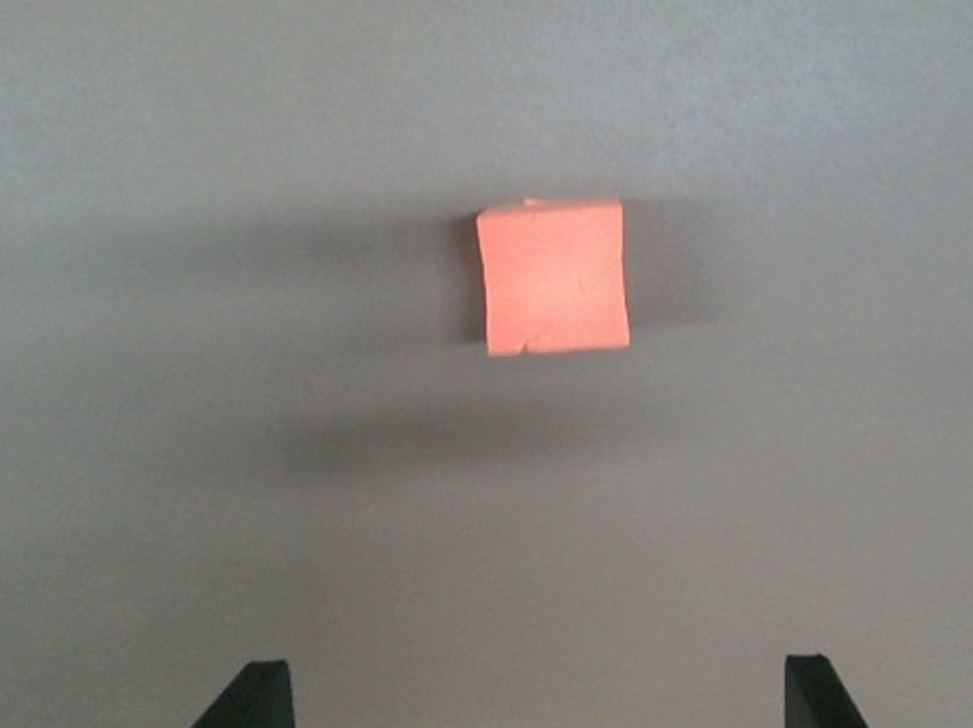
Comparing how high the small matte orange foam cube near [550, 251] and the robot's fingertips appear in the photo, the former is higher.
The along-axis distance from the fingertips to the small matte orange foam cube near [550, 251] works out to 209 millimeters.
